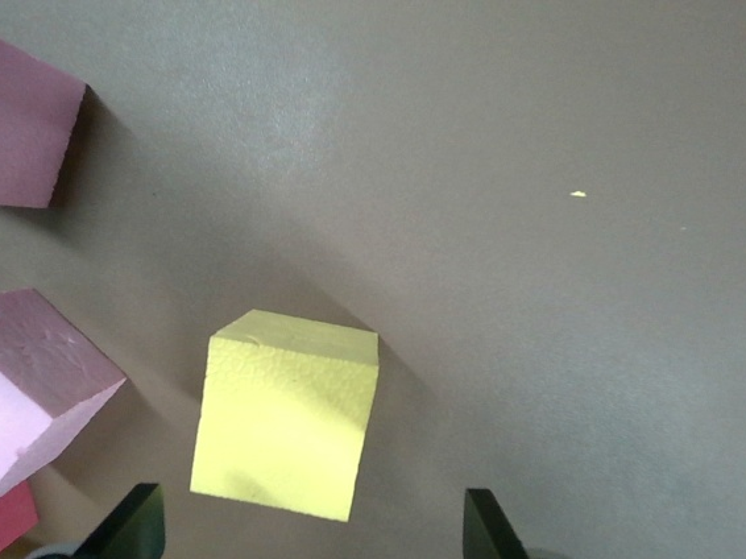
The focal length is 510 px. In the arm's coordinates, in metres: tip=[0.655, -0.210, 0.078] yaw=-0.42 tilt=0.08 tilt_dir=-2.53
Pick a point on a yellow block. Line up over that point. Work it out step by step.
Yellow block: pixel (286, 415)
Where the gripper would land: (320, 486)
Offset right in the image ≈ -0.012 m
Offset up in the image ≈ 0.026 m
Image right, in the arm's axes = (cos(yaw), sin(yaw)) = (cos(-0.42), sin(-0.42)) = (0.913, -0.408)
Image up, in the arm's axes = (-sin(yaw), cos(yaw)) = (0.408, 0.913)
Move = offset right × image right + offset up × image up = -0.012 × (0.913, -0.408) + 0.026 × (0.408, 0.913) = (0.000, 0.029) m
New position = tip + move = (0.655, -0.210) + (0.000, 0.029) = (0.655, -0.181) m
Length of the move = √(0.000² + 0.029²) = 0.029 m
Already lined up (within 0.02 m)? 0.029 ≥ 0.02, so no
